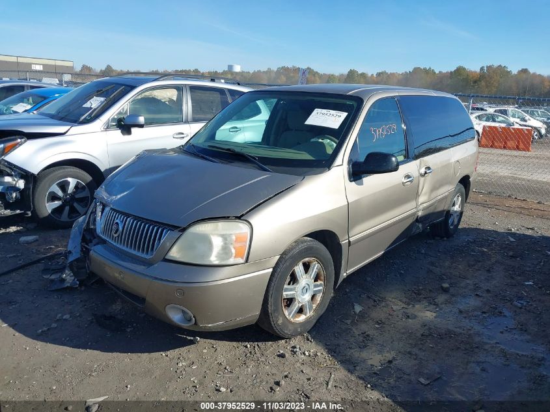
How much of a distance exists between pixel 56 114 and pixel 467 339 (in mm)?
5725

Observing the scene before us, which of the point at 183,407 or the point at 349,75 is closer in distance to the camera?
the point at 183,407

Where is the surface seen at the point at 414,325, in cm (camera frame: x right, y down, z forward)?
(118, 102, 388)

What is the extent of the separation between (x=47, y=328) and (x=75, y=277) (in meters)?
0.60

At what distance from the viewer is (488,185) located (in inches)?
408

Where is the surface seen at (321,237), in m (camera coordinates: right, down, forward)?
(0.37, 0.25, 3.61)

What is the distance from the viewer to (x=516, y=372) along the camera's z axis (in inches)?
129

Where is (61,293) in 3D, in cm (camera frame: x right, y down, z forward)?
(-190, 78, 405)

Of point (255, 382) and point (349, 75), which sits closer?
point (255, 382)

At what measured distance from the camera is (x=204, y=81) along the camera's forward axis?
7039mm

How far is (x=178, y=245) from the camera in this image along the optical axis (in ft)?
9.62

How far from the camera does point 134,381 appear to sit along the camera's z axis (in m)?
2.97

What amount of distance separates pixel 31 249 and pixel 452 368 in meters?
4.33

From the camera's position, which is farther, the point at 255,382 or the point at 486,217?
the point at 486,217

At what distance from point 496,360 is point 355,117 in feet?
7.27

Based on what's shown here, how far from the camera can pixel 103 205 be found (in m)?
3.58

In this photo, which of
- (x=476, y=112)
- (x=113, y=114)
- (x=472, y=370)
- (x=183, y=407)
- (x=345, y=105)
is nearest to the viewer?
(x=183, y=407)

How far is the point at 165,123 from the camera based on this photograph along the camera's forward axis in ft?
21.2

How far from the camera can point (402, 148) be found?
4.49 meters

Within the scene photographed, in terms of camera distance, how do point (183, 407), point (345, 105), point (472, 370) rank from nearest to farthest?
point (183, 407) → point (472, 370) → point (345, 105)

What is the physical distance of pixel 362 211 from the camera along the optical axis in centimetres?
385

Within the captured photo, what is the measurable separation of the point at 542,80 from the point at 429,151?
5621 centimetres

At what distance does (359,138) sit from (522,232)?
13.1ft
